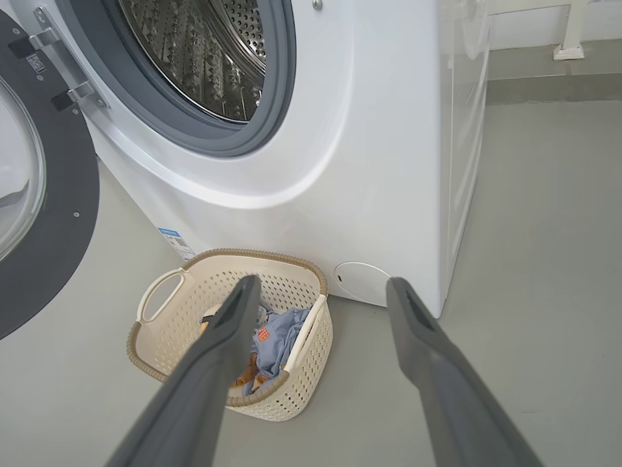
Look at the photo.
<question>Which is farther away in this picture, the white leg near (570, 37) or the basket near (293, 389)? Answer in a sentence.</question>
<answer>Of the white leg near (570, 37) and the basket near (293, 389), the one sitting further away is the white leg.</answer>
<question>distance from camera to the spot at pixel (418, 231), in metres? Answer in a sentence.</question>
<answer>Along the camera's viewing axis, the spot at pixel (418, 231) is 0.355m out.</answer>
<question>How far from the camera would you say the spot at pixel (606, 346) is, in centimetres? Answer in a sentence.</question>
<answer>Measured from the camera, the spot at pixel (606, 346) is 38.7cm away.</answer>
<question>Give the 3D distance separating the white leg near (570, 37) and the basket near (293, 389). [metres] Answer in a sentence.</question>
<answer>Measured point to point, the white leg near (570, 37) and the basket near (293, 389) are 1.025m apart.</answer>
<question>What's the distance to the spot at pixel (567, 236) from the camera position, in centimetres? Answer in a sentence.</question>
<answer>The distance between the lens and the spot at pixel (567, 236) is 52.1cm.</answer>
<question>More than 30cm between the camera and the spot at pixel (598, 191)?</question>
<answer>yes</answer>
